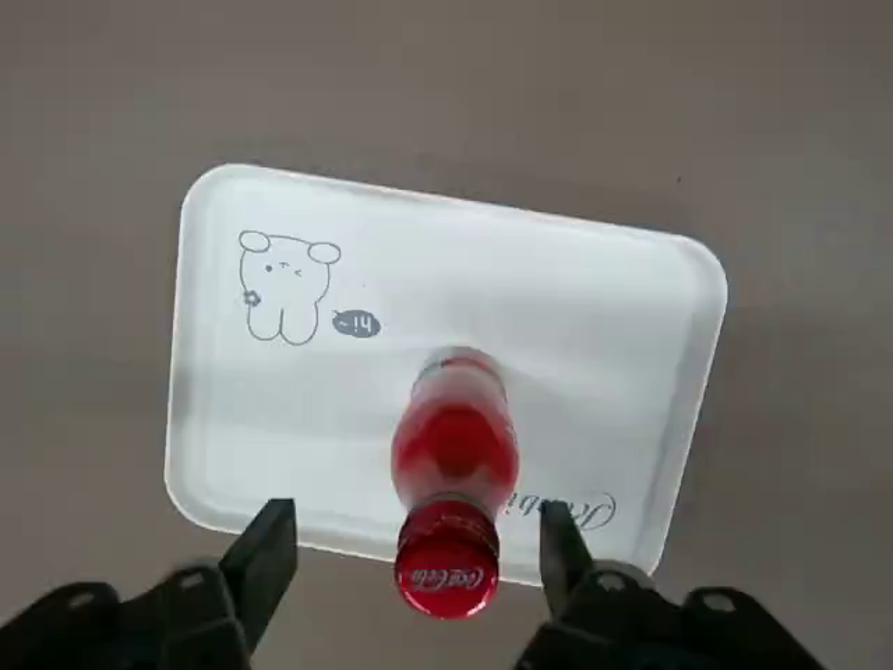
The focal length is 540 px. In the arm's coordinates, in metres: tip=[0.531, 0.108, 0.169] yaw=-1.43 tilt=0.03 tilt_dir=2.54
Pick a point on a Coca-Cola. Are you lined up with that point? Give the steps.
Coca-Cola: at (454, 447)
Going straight down, the gripper lands at: (420, 518)
Gap right in the picture ≈ 0.009 m
Gap up in the picture ≈ 0.008 m
Picture right, in the arm's axes = (cos(yaw), sin(yaw)) = (cos(-1.43), sin(-1.43)) = (0.140, -0.990)
Picture up, in the arm's axes = (-sin(yaw), cos(yaw)) = (0.990, 0.140)
Move = gap right × picture right + gap up × picture up = 0.009 × (0.140, -0.990) + 0.008 × (0.990, 0.140) = (0.009, -0.008) m
Target = tip + move = (0.531, 0.108) + (0.009, -0.008) = (0.540, 0.100) m
Distance to move = √(0.009² + (-0.008)²) = 0.012 m
Lined up (within 0.02 m)? 0.012 < 0.02, so yes
